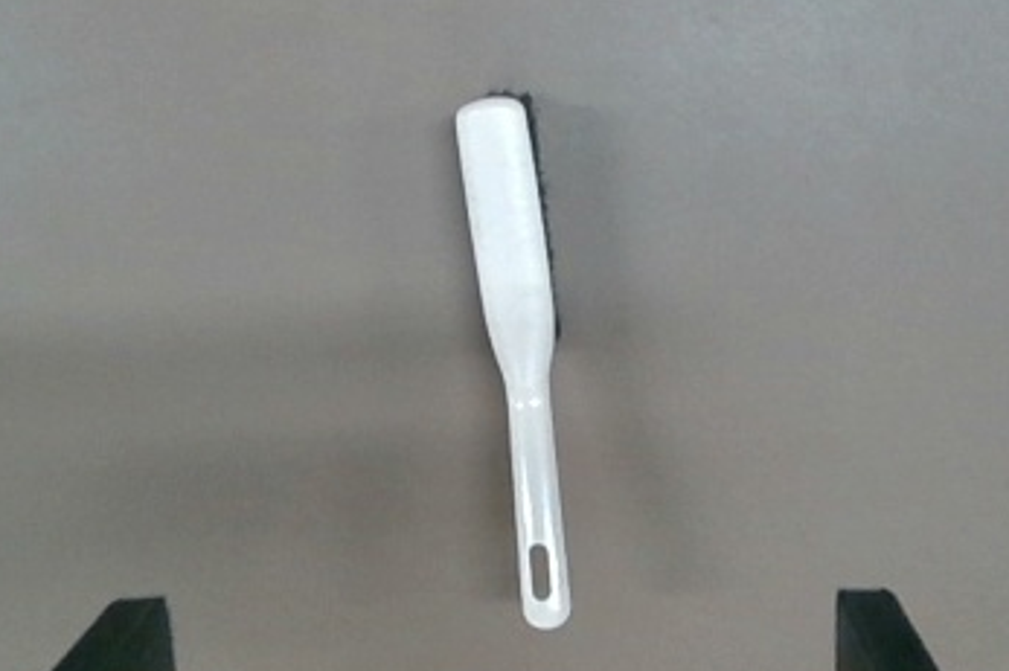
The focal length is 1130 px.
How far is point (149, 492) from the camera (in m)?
0.665
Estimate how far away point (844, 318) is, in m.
0.638
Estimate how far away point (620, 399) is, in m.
0.648
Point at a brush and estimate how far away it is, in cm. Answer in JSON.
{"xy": [498, 155], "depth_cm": 60.0}
